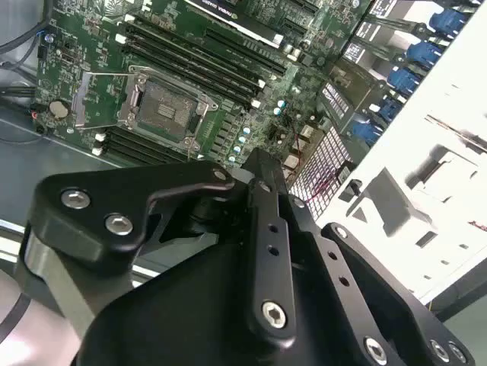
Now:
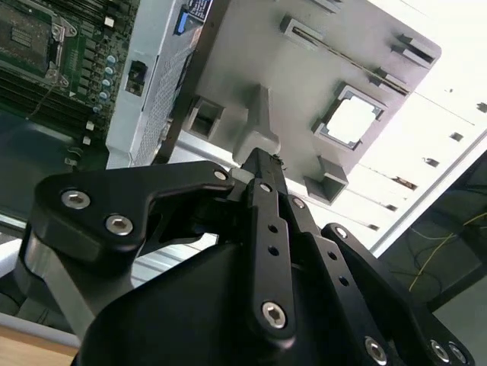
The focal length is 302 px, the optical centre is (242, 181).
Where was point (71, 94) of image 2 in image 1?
[199, 156]
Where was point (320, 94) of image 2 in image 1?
[421, 156]
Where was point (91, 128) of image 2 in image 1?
hidden
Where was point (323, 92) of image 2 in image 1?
[423, 155]
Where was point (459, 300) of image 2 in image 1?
[475, 307]
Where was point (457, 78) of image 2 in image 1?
out of view
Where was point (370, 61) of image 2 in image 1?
[469, 131]
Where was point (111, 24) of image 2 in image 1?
[257, 106]
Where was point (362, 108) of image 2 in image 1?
[459, 170]
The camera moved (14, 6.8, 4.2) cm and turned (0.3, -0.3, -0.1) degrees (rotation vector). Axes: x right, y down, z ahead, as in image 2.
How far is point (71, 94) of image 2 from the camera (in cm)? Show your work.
Match in image 1: (199, 156)
Lens distortion: small
Without the rotation = (199, 156) rotated by (-0.3, 0.3, 0.1) degrees = (201, 158)
Parallax in x = 201 − 71 = 130 px
Pixels from centre = 201 − 242 = -41 px
Depth = (focal length × move right − pixels from centre × move ahead) / parallax = (302 × 14 − (-41) × 4.2) / 130 = (4228 − (-172.2)) / 130 = 4400.2 / 130 = 33.8 cm
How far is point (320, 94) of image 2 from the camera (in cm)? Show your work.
Match in image 1: (421, 156)
Lens distortion: small
Without the rotation = (421, 156) rotated by (-0.3, 0.3, 0.1) degrees = (423, 158)
Parallax in x = 423 − 320 = 103 px
Pixels from centre = 423 − 242 = 181 px
Depth = (focal length × move right − pixels from centre × move ahead) / parallax = (302 × 14 − 181 × 4.2) / 103 = (4228 − 760.2) / 103 = 3467.8 / 103 = 33.7 cm
